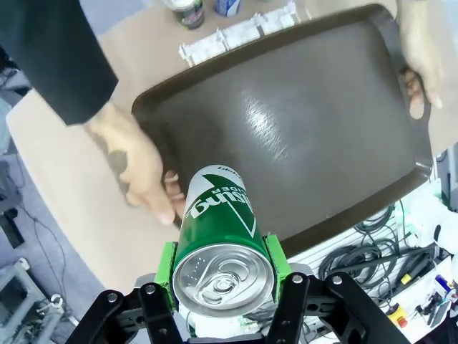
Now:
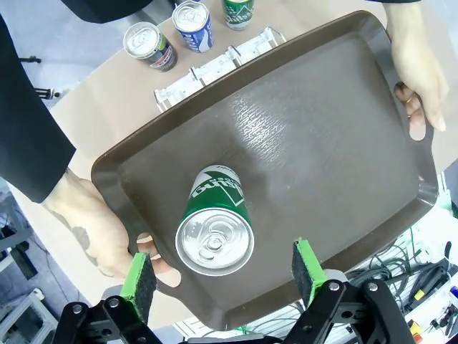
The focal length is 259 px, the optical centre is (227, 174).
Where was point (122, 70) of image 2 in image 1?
[148, 26]
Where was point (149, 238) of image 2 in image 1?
[175, 177]
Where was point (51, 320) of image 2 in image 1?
[36, 292]
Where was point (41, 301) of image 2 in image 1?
[26, 271]
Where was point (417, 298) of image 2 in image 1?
[404, 282]
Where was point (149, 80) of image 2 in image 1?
[175, 37]
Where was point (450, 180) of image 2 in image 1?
[442, 170]
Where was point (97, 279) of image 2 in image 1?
[97, 236]
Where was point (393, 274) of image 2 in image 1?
[383, 255]
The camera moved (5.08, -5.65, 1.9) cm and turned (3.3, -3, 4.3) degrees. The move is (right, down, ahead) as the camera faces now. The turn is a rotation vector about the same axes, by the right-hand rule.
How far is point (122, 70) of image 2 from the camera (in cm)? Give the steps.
Same point in image 1: (148, 26)
Lens distortion: too large to triangulate
Depth by eye ~ 45.1 cm
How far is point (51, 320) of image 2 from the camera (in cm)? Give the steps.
Same point in image 1: (36, 292)
Lens distortion: too large to triangulate
Depth by eye ~ 156.3 cm
